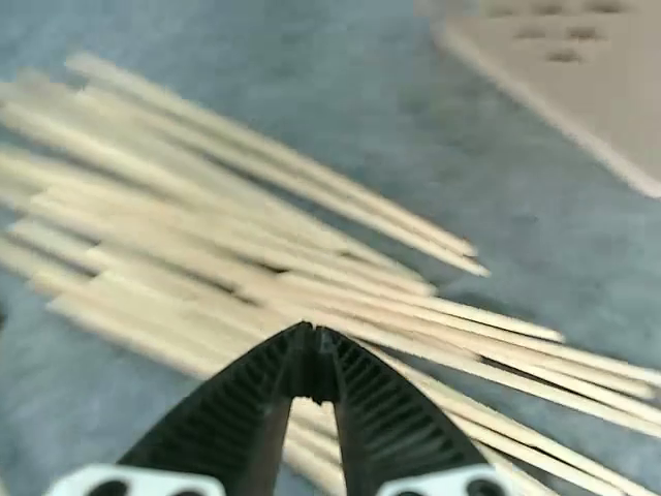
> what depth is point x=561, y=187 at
21.9 cm or so.
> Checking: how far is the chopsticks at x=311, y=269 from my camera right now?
Estimated at 19.5 cm.
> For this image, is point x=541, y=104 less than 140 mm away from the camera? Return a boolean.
false
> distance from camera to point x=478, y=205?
21.3 cm or so.
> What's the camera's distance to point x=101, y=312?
Depth: 18.5 cm.
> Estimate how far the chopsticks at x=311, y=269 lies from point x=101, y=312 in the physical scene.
~8.4 cm
